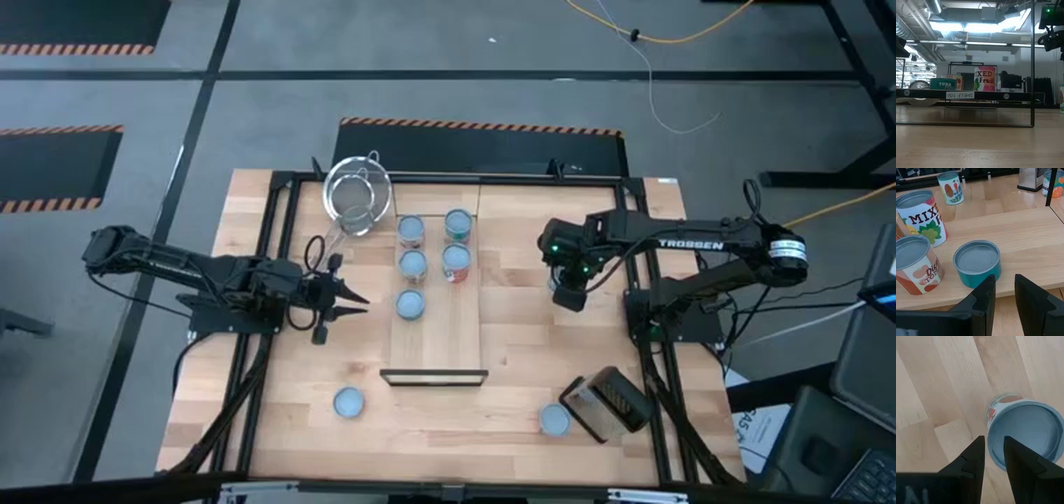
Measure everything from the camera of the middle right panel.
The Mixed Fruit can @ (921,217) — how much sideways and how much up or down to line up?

Getting the TCP in line with the Mixed Fruit can @ (921,217) takes 118 mm to the left and 29 mm up.

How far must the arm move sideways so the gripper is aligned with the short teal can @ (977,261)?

The lateral shift required before the jaws line up with the short teal can @ (977,261) is 28 mm to the left.

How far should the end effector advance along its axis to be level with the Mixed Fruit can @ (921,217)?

Along the tool axis, the Mixed Fruit can @ (921,217) sits beyond the tool tip by 144 mm.

